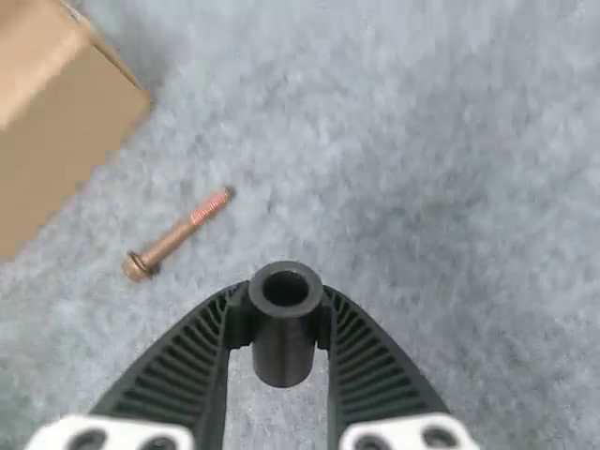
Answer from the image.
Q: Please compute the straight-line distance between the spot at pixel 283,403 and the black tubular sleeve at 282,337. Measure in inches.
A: 4.5
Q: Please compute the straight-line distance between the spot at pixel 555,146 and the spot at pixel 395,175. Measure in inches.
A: 3.2
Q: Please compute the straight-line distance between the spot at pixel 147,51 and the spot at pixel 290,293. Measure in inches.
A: 10.3
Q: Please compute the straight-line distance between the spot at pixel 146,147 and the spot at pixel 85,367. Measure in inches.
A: 5.6
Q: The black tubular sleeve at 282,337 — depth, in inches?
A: 4.6
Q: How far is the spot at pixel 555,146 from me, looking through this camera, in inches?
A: 8.6
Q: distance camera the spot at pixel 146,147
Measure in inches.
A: 11.2
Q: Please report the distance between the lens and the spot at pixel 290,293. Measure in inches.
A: 5.1
